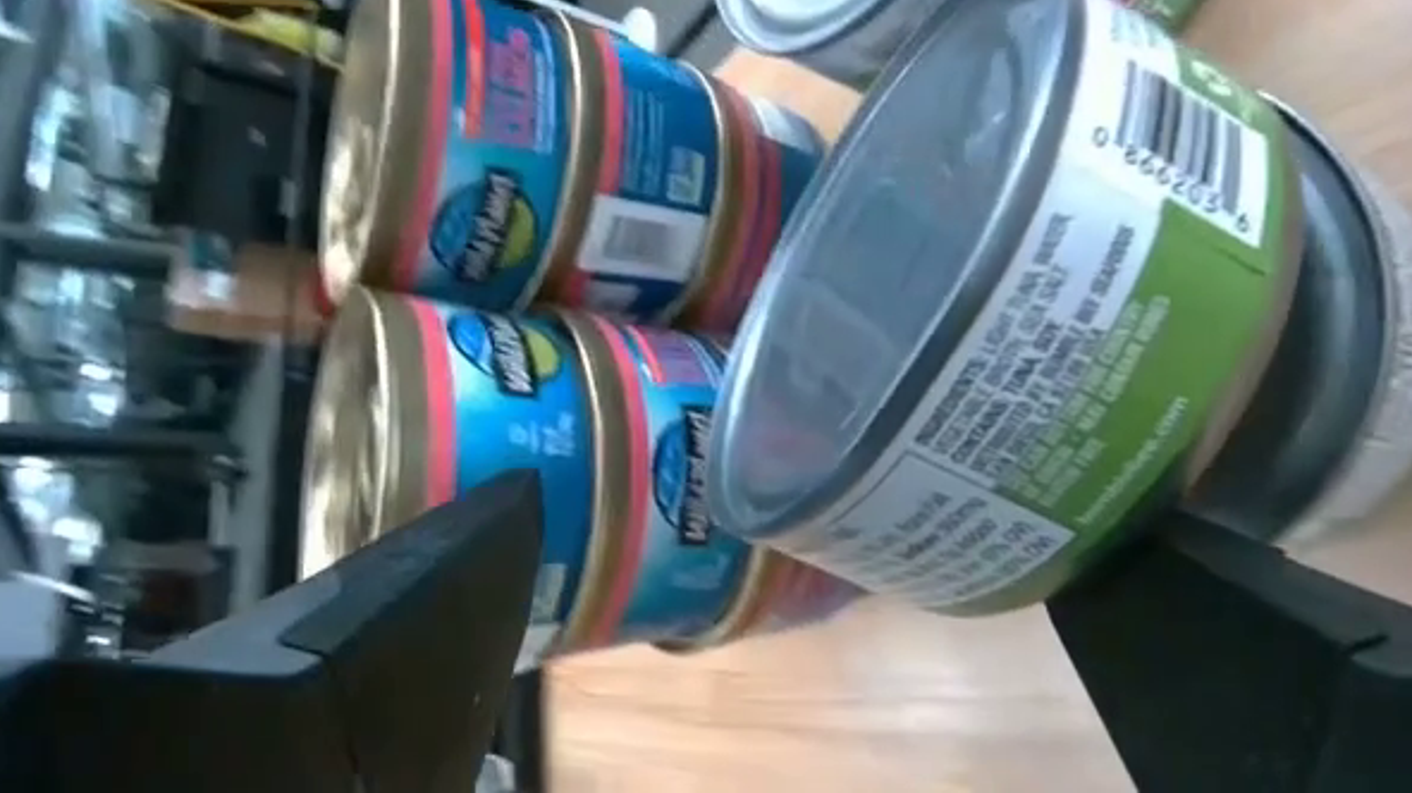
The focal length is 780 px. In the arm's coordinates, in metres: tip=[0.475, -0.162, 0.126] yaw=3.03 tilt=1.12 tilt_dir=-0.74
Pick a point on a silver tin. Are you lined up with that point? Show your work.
Silver tin: at (1355, 342)
Spot straight below the gripper: (794, 497)
Offset right in the picture ≈ 0.048 m
Offset up in the picture ≈ 0.019 m
Picture right, in the arm's axes = (cos(yaw), sin(yaw)) = (cos(3.03), sin(3.03)) = (-0.994, 0.111)
Picture up, in the arm's axes = (-sin(yaw), cos(yaw)) = (-0.111, -0.994)
Move = offset right × picture right + offset up × picture up = 0.048 × (-0.994, 0.111) + 0.019 × (-0.111, -0.994) = (-0.050, -0.014) m
Target = tip + move = (0.475, -0.162) + (-0.050, -0.014) = (0.425, -0.176) m
Length of the move = √((-0.050)² + (-0.014)²) = 0.052 m
Lined up (within 0.02 m)? 0.052 ≥ 0.02, so no
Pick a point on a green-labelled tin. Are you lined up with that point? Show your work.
Green-labelled tin: at (1018, 292)
Spot straight below the gripper: (794, 497)
Offset right in the picture ≈ 0.046 m
Offset up in the picture ≈ 0.016 m
Picture right, in the arm's axes = (cos(yaw), sin(yaw)) = (cos(3.03), sin(3.03)) = (-0.994, 0.111)
Picture up, in the arm's axes = (-sin(yaw), cos(yaw)) = (-0.111, -0.994)
Move = offset right × picture right + offset up × picture up = 0.046 × (-0.994, 0.111) + 0.016 × (-0.111, -0.994) = (-0.048, -0.011) m
Target = tip + move = (0.475, -0.162) + (-0.048, -0.011) = (0.427, -0.173) m
Length of the move = √((-0.048)² + (-0.011)²) = 0.049 m
Lined up (within 0.02 m)? 0.049 ≥ 0.02, so no
